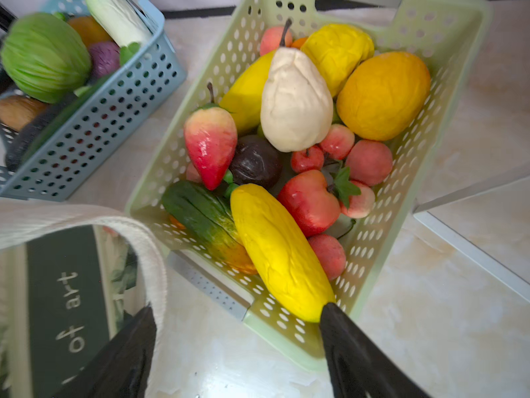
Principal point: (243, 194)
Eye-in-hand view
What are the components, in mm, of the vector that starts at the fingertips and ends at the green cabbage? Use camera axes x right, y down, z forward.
(-230, -200, 171)

